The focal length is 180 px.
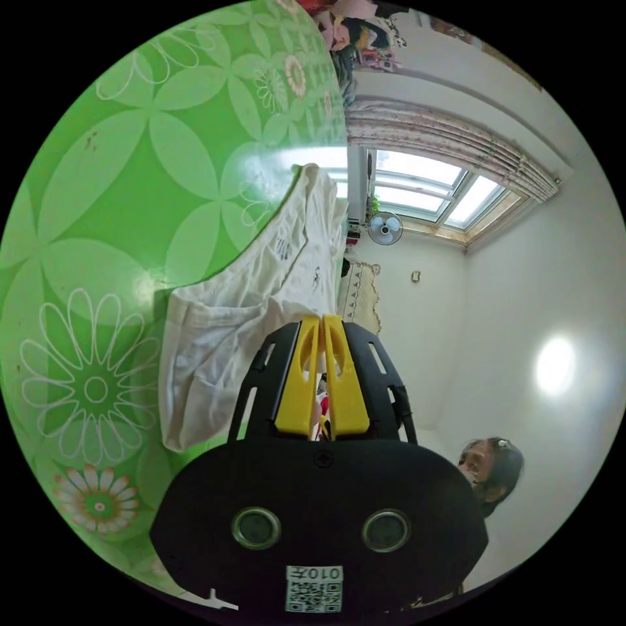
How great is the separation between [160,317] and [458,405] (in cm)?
313.8

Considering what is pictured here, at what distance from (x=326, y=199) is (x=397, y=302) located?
2.45 meters

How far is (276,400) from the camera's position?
0.07 meters

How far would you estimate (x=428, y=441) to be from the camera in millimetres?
2183

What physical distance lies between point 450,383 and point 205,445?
126.43 inches

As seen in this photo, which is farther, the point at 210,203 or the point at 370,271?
the point at 370,271

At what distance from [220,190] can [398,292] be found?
2695mm

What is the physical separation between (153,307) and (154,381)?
0.120ft

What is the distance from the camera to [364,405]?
0.07 m

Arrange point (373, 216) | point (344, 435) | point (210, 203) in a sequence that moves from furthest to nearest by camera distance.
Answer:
1. point (373, 216)
2. point (210, 203)
3. point (344, 435)

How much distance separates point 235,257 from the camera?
0.12 metres

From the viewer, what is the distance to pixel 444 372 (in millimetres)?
2313

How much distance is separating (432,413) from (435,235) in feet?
8.90

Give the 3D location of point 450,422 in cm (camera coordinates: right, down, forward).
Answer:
(202.7, 153.3, 205.4)

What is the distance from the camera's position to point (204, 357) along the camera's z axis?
10.2cm

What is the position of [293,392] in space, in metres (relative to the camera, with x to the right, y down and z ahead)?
(-0.009, 0.031, 0.074)

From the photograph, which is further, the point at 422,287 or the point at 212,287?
the point at 422,287

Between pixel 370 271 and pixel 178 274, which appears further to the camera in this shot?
pixel 370 271

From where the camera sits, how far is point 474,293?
204.7 cm

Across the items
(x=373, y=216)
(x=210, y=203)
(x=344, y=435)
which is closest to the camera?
(x=344, y=435)

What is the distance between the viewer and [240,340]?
13.5cm

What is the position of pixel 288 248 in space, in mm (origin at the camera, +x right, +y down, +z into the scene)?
(-30, -78, 194)

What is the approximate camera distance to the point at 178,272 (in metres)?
0.07
